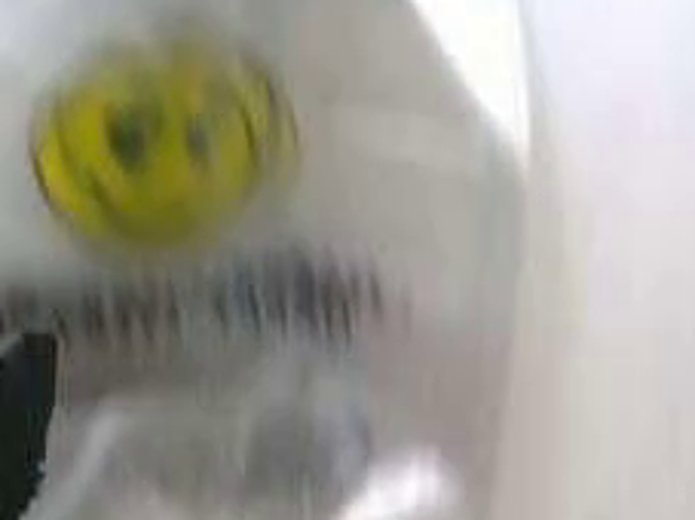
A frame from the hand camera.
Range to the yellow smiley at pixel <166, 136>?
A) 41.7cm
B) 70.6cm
A)
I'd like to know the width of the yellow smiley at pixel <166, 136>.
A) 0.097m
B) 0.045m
A)
